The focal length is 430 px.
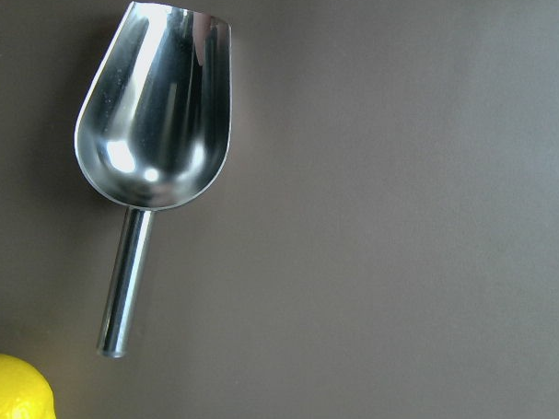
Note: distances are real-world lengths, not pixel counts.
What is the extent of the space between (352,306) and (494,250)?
0.399ft

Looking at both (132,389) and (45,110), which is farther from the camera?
(132,389)

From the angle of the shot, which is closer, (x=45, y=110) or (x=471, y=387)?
(x=45, y=110)

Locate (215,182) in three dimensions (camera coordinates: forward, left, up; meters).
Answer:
(0.323, 0.049, 0.020)

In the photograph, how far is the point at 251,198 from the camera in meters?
0.325

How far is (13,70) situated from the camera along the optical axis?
1.012 ft

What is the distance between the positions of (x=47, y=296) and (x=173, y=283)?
0.310 ft

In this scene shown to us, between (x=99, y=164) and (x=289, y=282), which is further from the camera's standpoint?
(x=289, y=282)

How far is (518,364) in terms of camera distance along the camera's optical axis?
1.133 ft

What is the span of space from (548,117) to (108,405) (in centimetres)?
41.1

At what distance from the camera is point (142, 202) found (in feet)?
0.912

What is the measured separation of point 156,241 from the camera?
325 mm

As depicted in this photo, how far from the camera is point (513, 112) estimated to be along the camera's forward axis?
328mm

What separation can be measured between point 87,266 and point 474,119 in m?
0.317

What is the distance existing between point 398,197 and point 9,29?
0.311m

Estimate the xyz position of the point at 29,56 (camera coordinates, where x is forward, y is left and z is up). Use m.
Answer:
(0.309, 0.180, 0.111)

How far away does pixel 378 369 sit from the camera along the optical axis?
1.117 ft

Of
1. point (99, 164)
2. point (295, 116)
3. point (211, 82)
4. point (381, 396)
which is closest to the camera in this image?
point (99, 164)

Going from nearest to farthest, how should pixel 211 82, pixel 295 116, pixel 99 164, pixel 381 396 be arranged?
pixel 99 164
pixel 211 82
pixel 295 116
pixel 381 396

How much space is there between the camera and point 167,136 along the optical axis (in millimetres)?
305

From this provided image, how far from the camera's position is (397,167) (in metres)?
0.328

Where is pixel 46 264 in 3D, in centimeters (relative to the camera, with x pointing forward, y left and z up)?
(32.2, 17.5, -4.1)

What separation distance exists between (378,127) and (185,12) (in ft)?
0.535
